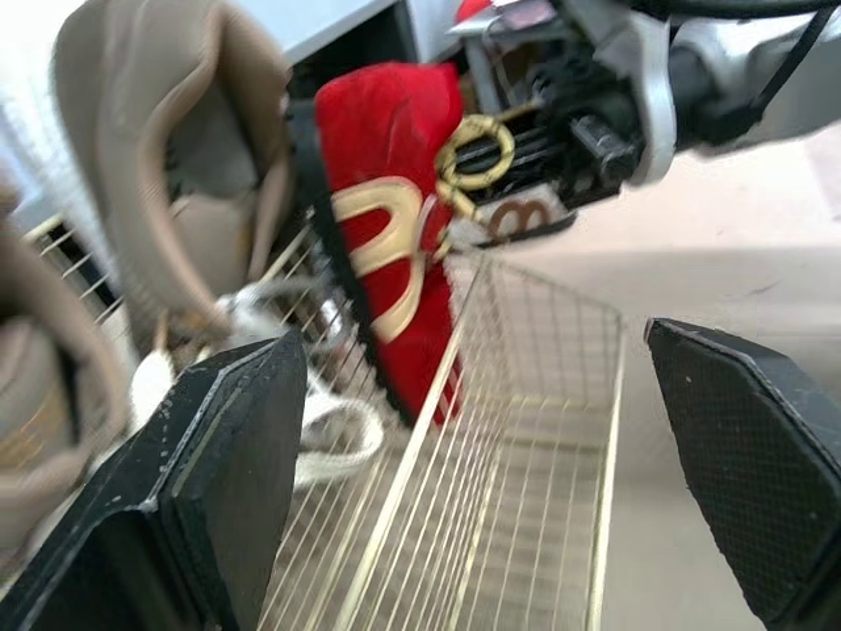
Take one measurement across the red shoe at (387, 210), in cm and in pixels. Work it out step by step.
Real size ≈ 12.6 cm
Endpoints: (385, 385), (389, 63)
Apparent size = √((389 − 385)² + (385 − 63)²) = 322 px
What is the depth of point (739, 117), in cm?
22.3
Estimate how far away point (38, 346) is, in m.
0.134
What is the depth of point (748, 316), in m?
0.360
